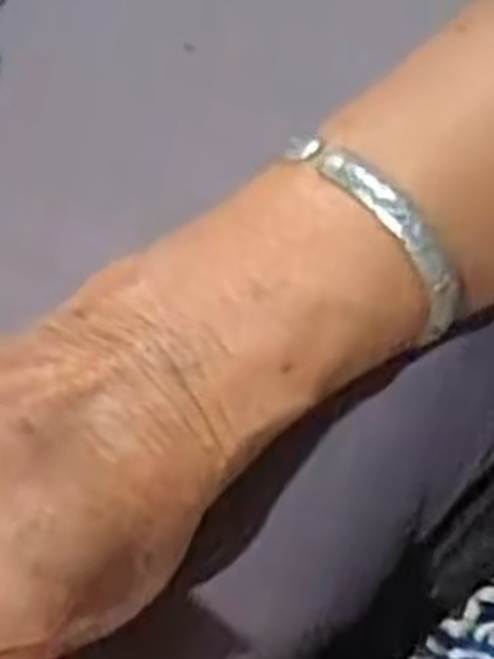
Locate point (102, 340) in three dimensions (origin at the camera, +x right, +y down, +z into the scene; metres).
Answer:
(-0.030, 0.002, 0.230)

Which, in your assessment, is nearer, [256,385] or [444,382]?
[256,385]

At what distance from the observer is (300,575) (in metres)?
0.36

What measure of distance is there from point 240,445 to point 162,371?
0.02m

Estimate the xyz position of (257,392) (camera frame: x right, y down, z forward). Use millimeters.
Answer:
(2, 13, 233)

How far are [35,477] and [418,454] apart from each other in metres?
0.17

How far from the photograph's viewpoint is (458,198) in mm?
248

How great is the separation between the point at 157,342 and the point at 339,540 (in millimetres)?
148

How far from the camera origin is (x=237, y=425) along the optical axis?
0.761ft

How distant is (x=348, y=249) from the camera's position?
240 mm

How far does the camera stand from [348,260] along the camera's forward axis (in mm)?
239

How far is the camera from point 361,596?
0.36 meters

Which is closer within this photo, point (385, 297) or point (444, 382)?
point (385, 297)

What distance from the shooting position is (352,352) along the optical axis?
0.24m

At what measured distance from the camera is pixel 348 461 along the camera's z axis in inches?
13.80

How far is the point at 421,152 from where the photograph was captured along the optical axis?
25.0cm

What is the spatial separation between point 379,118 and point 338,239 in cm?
3.5

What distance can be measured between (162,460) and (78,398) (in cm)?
2.1

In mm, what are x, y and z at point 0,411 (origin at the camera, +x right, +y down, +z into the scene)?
(-46, 15, 206)

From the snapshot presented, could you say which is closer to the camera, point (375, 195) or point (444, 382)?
point (375, 195)

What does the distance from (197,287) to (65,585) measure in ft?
0.23
